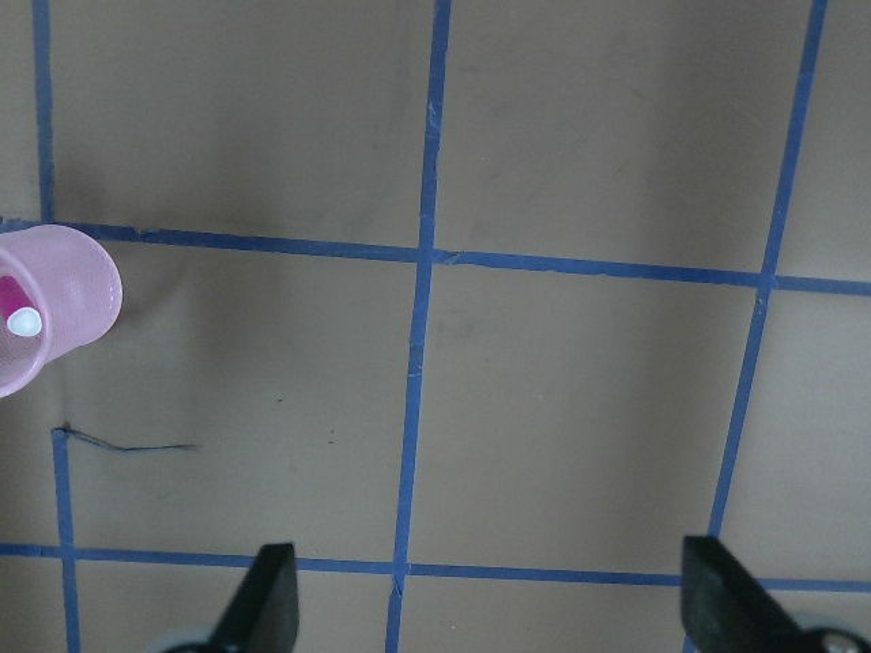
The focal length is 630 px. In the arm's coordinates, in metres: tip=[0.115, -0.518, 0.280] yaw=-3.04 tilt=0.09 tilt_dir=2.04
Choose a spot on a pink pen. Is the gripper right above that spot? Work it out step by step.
Pink pen: pixel (22, 319)
Where the gripper would land: (443, 340)
Error right in the image ≈ -0.210 m
Error up in the image ≈ 0.040 m
Image right, in the arm's axes = (cos(yaw), sin(yaw)) = (cos(-3.04), sin(-3.04)) = (-0.995, -0.101)
Image up, in the arm's axes = (-sin(yaw), cos(yaw)) = (0.101, -0.995)
Move = error right × image right + error up × image up = -0.210 × (-0.995, -0.101) + 0.040 × (0.101, -0.995) = (0.213, -0.019) m
Target = tip + move = (0.115, -0.518) + (0.213, -0.019) = (0.328, -0.537) m
Length of the move = √(0.213² + (-0.019)²) = 0.214 m
Lined up (within 0.02 m)? 0.214 ≥ 0.02, so no
